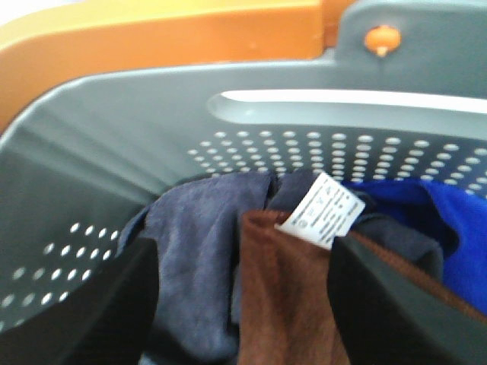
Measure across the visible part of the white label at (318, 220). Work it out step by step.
Real size ≈ 3.0 cm
Opposite edges: (304, 239), (345, 188)
Size in the image = √((345 − 304)² + (239 − 188)²) = 65 px
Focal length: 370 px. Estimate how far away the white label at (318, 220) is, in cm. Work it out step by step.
Distance from the camera = focal length × real size ÷ size in the image = 370 × 3.0 ÷ 65 = 17.1 cm
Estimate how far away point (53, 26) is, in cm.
10.3
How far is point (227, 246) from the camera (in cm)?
18.6
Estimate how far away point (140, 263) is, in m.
0.100
